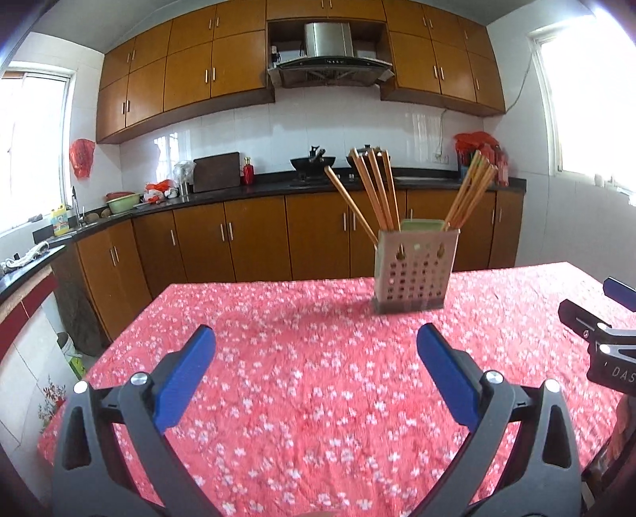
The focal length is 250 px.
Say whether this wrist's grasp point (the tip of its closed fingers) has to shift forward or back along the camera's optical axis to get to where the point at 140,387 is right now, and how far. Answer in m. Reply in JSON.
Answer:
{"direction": "back", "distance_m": 0.074}

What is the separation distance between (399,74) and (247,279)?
1.850 m

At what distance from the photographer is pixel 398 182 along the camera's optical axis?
1.481 meters

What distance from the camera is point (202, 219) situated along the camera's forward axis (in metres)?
1.426

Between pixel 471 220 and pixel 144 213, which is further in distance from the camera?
pixel 471 220

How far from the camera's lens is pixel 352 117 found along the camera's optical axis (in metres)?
1.772

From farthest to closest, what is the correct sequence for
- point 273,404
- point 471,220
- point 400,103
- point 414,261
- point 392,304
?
1. point 400,103
2. point 471,220
3. point 392,304
4. point 414,261
5. point 273,404

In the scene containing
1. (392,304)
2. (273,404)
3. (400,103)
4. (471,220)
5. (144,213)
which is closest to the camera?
(273,404)

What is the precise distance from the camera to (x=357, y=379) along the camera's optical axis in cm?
26.7

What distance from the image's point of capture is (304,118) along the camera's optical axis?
176.1cm

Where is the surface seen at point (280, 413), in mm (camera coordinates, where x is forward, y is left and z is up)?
(223, 39, -165)

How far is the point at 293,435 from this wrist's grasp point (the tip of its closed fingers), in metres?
0.157

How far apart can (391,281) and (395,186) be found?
3.973ft

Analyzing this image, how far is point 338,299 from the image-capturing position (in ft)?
1.480

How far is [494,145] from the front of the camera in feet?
5.193

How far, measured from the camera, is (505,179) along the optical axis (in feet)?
4.879

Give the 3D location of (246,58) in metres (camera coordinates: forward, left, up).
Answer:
(1.235, 0.499, 1.419)

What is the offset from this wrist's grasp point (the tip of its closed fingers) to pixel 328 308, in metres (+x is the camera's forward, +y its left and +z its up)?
(0.294, -0.019, -0.052)

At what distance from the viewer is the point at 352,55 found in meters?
1.323

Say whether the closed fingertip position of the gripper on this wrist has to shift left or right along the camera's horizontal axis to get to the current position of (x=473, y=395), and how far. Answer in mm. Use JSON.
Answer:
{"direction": "right", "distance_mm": 51}

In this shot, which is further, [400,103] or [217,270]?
[400,103]

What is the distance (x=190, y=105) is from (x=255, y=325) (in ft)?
5.789

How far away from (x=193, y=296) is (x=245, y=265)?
110.1 cm

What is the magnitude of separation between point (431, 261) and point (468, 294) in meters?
0.157

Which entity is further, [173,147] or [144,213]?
[173,147]

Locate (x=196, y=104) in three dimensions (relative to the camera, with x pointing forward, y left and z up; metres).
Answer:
(1.372, 0.886, 1.140)

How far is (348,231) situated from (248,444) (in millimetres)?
1404
